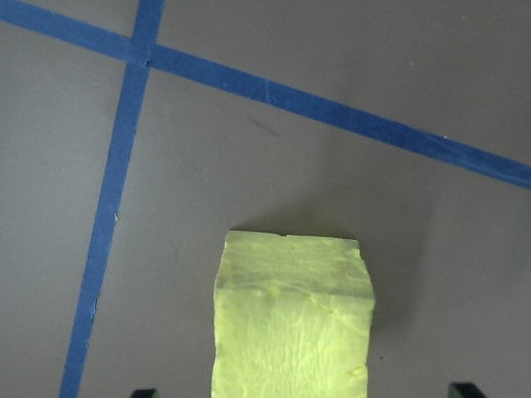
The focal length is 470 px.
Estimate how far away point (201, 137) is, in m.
0.211
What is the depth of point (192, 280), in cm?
23.5
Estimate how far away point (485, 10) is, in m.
0.188
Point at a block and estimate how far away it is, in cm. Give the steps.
Location: (295, 294)
Opposite edges: (215, 324), (367, 336)
Span in the image = √((367 − 215)² + (336 − 324)²) = 152 px
Real span ≈ 5.6 cm
Distance = focal length × real span / span in the image = 470 × 5.6 / 152 = 17.3 cm
